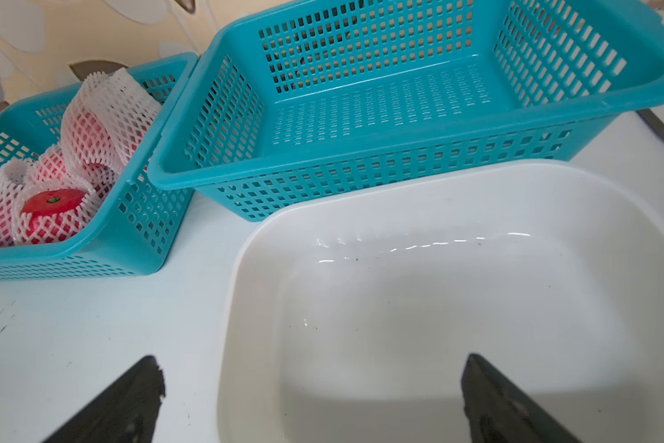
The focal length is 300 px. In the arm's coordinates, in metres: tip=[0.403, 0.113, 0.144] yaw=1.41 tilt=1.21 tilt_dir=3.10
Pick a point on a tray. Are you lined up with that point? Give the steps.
Tray: at (427, 181)
Where the gripper would land if lowered vertically: (368, 431)
Gap right in the picture ≈ 0.066 m
Gap up in the picture ≈ 0.122 m
Picture right, in the arm's axes = (cos(yaw), sin(yaw)) = (cos(1.41), sin(1.41)) = (0.160, 0.987)
Picture up, in the arm's axes = (-sin(yaw), cos(yaw)) = (-0.987, 0.160)
Move = gap right × picture right + gap up × picture up = 0.066 × (0.160, 0.987) + 0.122 × (-0.987, 0.160) = (-0.110, 0.085) m
Goal = tip + move = (0.403, 0.113) + (-0.110, 0.085) = (0.293, 0.198) m
Distance to move = √((-0.110)² + 0.085²) = 0.139 m
Lined up (within 0.02 m)? 0.139 ≥ 0.02, so no
